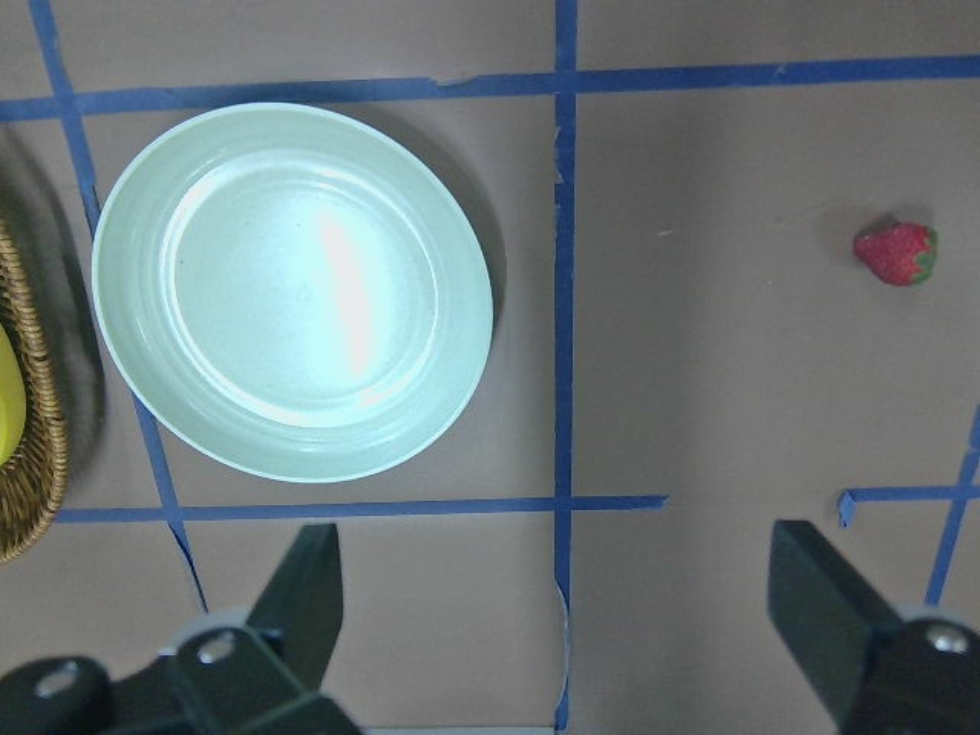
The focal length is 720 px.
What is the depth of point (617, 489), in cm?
42.5
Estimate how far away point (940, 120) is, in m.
0.340
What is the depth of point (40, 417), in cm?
38.1
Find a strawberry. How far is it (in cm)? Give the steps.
Location: (899, 251)
Endpoints: (895, 224), (895, 284)
Span in pixels = 284 − 224 = 60 px
Physical span ≈ 2.9 cm
Depth = focal length × physical span ÷ span in pixels = 720 × 2.9 ÷ 60 = 34.8 cm
